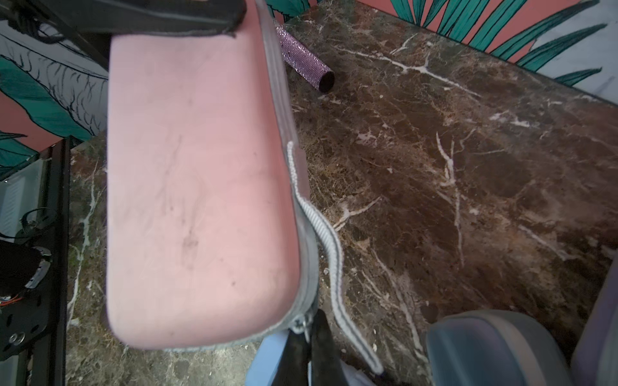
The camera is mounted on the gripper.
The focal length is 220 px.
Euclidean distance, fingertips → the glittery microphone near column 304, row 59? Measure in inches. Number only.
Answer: 15.5
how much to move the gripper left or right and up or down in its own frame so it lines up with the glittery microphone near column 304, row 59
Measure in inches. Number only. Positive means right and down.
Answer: [-0.3, -4.8]
